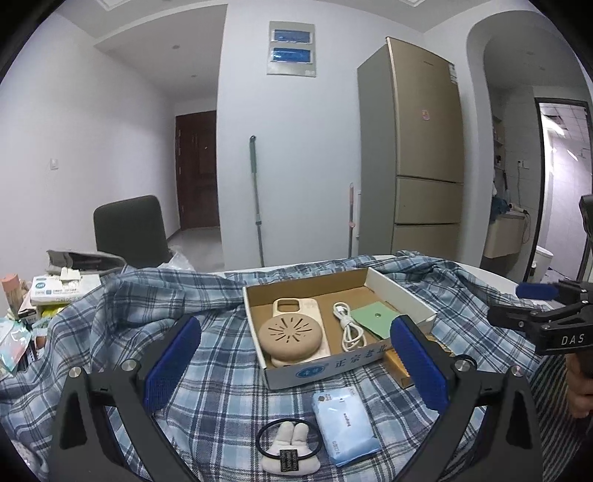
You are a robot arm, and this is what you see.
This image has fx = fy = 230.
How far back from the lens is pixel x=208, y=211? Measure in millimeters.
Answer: 3884 mm
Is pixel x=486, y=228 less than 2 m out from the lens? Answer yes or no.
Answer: yes
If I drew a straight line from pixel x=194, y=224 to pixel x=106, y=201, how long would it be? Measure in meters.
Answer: 2.322 m
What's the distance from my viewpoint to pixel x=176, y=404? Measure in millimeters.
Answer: 174 mm
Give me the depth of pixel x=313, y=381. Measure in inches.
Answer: 8.9 in
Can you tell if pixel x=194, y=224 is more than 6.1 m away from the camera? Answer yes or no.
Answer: no
